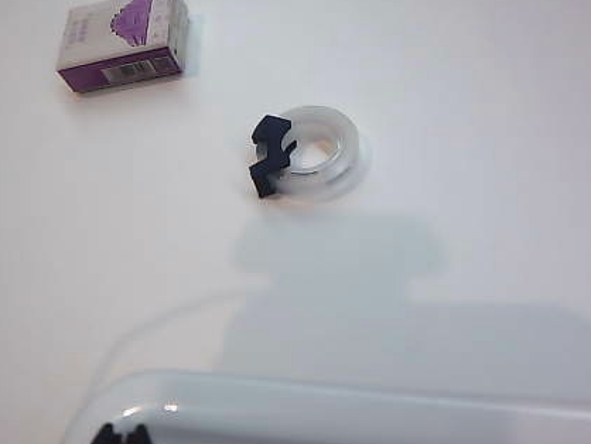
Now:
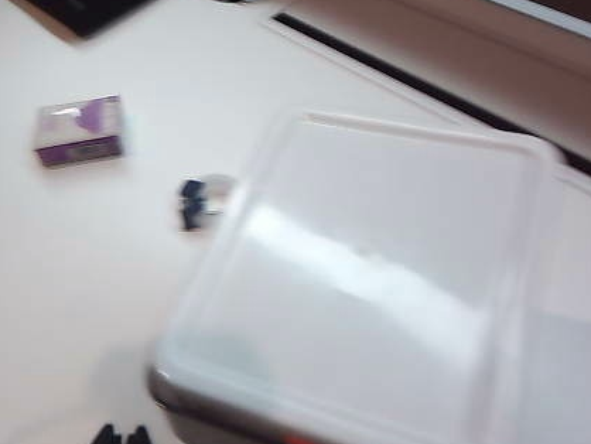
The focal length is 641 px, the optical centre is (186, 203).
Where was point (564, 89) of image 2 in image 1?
out of view
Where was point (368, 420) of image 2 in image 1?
out of view
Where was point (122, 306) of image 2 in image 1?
[156, 317]
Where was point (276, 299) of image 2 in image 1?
out of view
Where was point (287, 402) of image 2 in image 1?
out of view
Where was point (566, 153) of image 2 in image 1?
out of view
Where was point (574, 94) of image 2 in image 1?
out of view
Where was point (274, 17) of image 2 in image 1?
out of view
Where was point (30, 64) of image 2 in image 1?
out of view
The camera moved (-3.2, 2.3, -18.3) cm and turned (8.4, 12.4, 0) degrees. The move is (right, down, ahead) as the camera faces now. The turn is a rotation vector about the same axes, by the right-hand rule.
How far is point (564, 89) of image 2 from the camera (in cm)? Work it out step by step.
Same point in image 1: out of view, so can't triangulate
Estimated depth: about 53.2 cm
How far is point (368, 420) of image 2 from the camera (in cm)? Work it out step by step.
Same point in image 1: out of view, so can't triangulate
Estimated depth: about 22.2 cm
